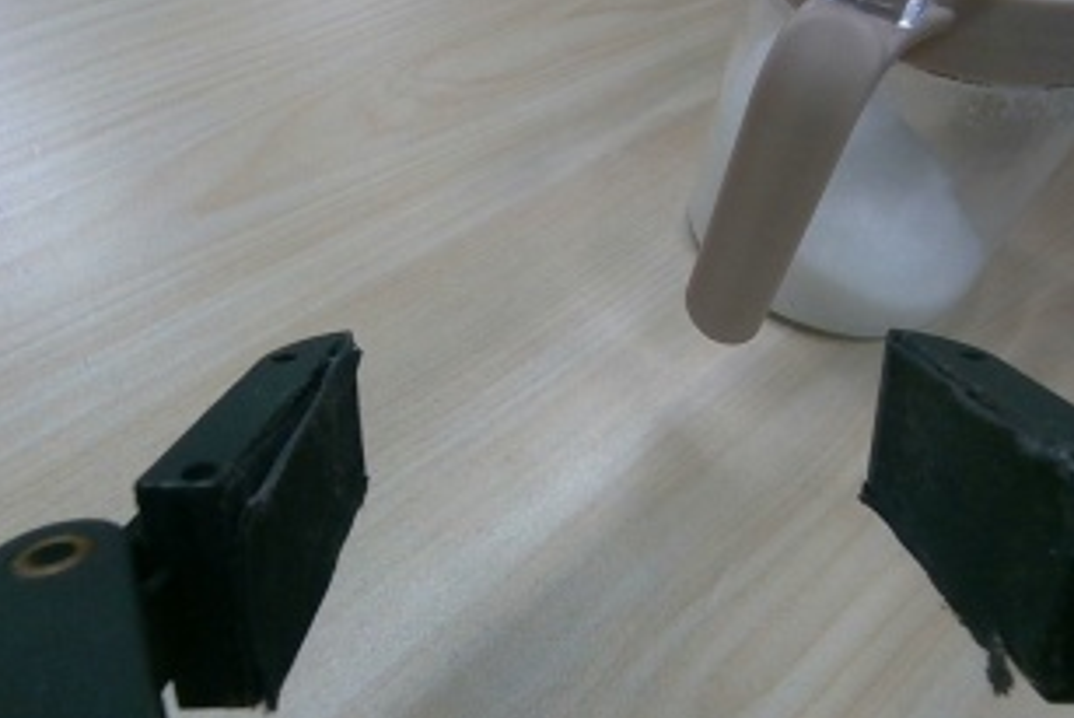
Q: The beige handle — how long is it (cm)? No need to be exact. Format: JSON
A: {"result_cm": 7}
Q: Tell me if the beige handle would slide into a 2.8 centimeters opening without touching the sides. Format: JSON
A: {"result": true}
